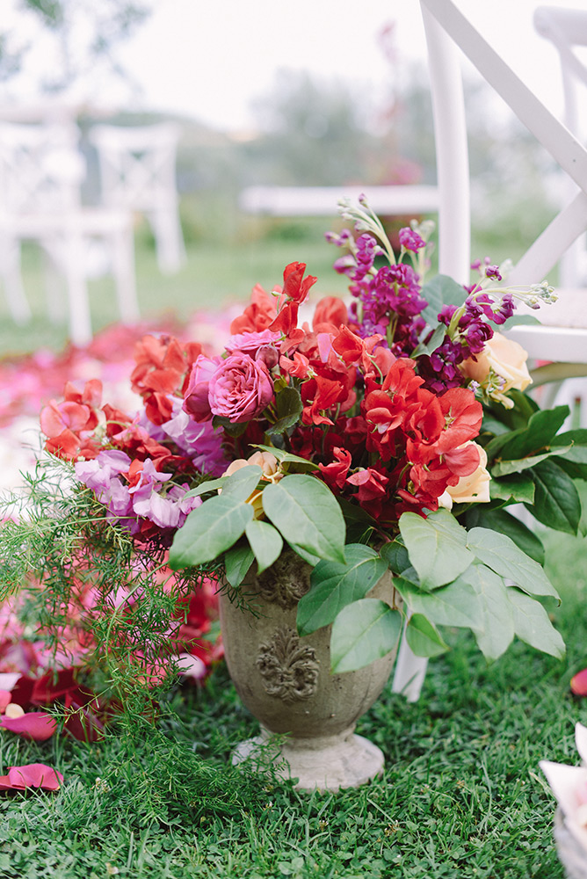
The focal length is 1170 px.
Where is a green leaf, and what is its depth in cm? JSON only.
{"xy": [491, 611], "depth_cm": 111.0}
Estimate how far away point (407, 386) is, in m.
1.192
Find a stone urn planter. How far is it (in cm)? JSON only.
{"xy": [300, 683], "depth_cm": 127.9}
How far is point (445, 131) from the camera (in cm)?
142.8
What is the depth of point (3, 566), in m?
1.280
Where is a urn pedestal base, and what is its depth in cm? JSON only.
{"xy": [315, 759], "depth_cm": 135.0}
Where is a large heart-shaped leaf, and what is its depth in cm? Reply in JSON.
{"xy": [510, 561], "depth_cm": 117.2}
